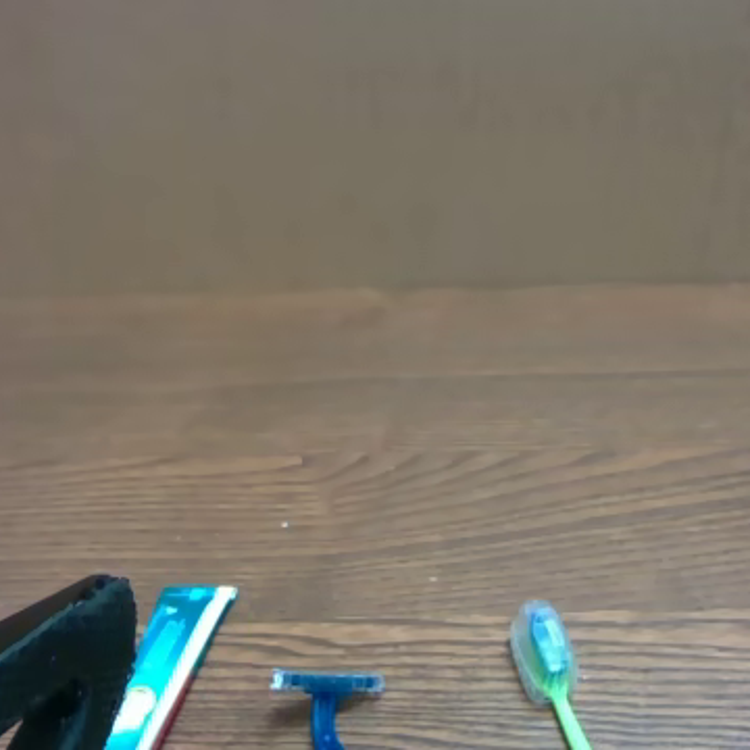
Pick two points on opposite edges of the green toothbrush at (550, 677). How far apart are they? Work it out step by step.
Real size ≈ 2.1 cm
Edge pixels: (523, 687), (574, 670)
Size in pixels = √((574 − 523)² + (687 − 670)²) = 54 px
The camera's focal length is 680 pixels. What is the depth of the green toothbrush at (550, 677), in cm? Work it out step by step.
Distance from the camera = focal length × real size / size in pixels = 680 × 2.1 / 54 = 26.4 cm
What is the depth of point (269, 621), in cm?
29.7
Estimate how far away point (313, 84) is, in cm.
52.6
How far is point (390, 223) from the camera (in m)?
0.58
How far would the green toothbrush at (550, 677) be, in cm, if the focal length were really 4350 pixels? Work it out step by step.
Distance from the camera = focal length × real size / size in pixels = 4350 × 2.1 / 54 = 169.2 cm
